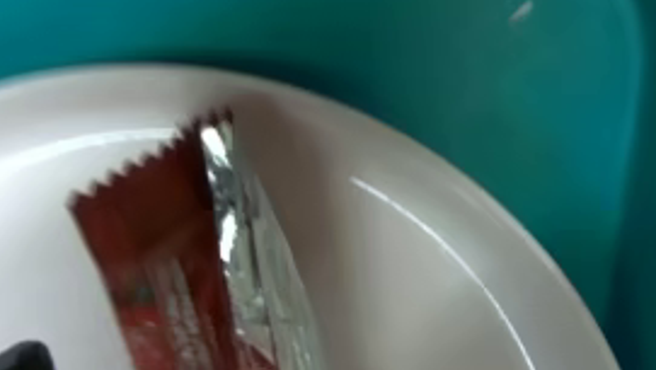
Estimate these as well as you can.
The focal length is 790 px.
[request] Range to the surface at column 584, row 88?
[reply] 15.8 centimeters
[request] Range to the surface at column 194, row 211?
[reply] 12.9 centimeters
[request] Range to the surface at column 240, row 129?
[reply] 15.1 centimeters
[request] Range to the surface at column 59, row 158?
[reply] 15.5 centimeters
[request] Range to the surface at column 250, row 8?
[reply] 15.9 centimeters
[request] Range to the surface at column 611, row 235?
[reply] 16.1 centimeters
